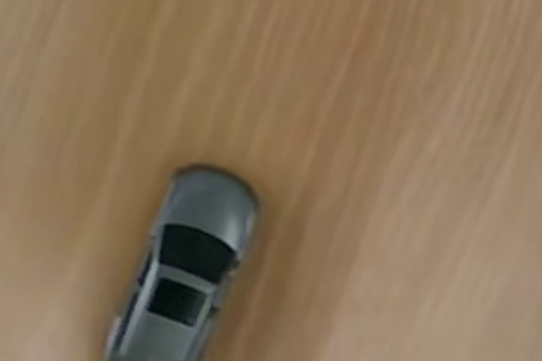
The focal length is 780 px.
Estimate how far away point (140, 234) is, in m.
0.231
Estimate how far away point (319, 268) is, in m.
0.237
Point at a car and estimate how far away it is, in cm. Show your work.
Pixel: (202, 226)
Edges: (140, 267), (221, 301)
Apparent span = sqrt((221 - 140)**2 + (301 - 267)**2) = 88 px
Actual span ~ 2.4 cm
Depth = focal length * actual span / apparent span = 780 * 2.4 / 88 = 21.3 cm
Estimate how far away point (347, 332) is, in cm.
23.9
